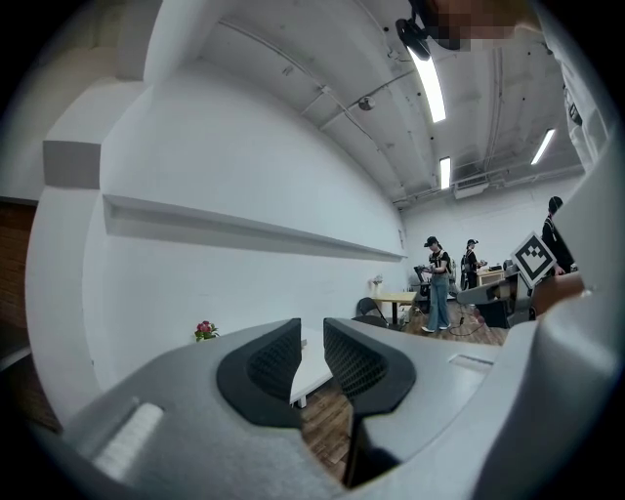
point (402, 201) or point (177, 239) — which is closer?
point (177, 239)

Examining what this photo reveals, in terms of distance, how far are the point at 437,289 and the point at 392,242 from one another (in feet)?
4.443

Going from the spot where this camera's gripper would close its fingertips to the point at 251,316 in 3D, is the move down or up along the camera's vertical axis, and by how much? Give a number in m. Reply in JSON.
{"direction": "down", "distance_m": 0.412}

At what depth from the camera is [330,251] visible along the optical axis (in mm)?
1614

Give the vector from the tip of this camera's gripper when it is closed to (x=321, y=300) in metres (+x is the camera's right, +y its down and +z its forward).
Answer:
(0.082, 0.465, 1.267)

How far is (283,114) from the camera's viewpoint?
127.3 cm

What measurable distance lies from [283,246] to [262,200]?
1.342ft

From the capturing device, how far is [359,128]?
166.1 centimetres

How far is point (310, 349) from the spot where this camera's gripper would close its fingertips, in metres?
0.728

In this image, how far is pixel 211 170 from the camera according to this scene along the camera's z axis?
0.707m

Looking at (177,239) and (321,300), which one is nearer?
(177,239)

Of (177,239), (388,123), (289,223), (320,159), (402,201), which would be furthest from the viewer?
(402,201)

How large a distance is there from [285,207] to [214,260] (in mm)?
607

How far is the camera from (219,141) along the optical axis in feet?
2.468

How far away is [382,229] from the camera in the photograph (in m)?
2.632

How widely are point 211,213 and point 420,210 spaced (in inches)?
216.14

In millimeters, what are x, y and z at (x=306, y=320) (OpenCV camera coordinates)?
(-55, 642, 1198)

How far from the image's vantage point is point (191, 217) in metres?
0.710

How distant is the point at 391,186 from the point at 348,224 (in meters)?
2.517

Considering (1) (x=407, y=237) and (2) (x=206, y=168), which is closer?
(2) (x=206, y=168)

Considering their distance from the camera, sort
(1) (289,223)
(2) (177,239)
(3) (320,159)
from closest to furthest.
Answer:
(2) (177,239), (1) (289,223), (3) (320,159)

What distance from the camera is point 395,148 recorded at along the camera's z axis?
235.2 cm

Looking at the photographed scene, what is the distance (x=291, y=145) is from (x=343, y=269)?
1448 mm

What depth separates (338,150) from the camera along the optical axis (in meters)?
2.002

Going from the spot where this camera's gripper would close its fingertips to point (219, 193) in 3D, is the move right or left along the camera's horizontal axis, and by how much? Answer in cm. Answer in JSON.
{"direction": "left", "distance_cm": 53.6}

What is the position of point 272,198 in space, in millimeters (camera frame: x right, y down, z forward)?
(-279, -342, 996)

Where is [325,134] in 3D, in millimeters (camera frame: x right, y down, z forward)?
(194, -1651, 1843)
